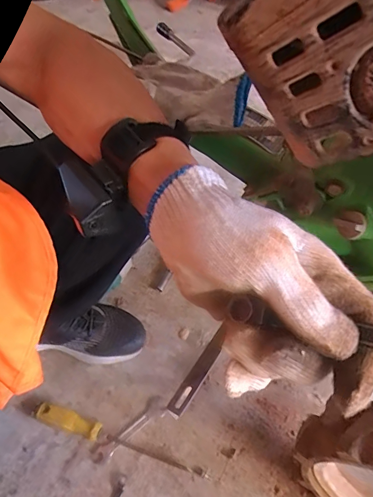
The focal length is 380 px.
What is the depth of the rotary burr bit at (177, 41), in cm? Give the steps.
Edge pixels: (157, 24), (191, 56)
Actual size parallel to the image plane ~ 8.7 cm
Size in pixels = sqrt((191 - 157)**2 + (56 - 24)**2) = 47 px
Distance from the camera = focal length * actual size / size in pixels = 380 * 8.7 / 47 = 70.3 cm
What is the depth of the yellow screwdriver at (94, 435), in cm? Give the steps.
Edge pixels: (50, 403), (192, 473)
Actual size parallel to the image plane ~ 26.6 cm
Size in pixels = sqrt((192 - 50)**2 + (473 - 403)**2) = 158 px
Distance from the camera = focal length * actual size / size in pixels = 380 * 26.6 / 158 = 64.0 cm
